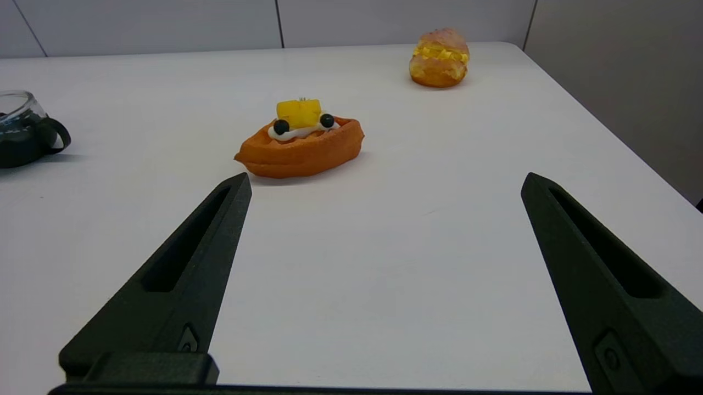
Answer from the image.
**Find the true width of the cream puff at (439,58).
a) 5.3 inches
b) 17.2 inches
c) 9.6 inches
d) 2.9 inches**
d

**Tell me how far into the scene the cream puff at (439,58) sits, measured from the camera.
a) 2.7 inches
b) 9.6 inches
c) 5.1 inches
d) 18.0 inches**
d

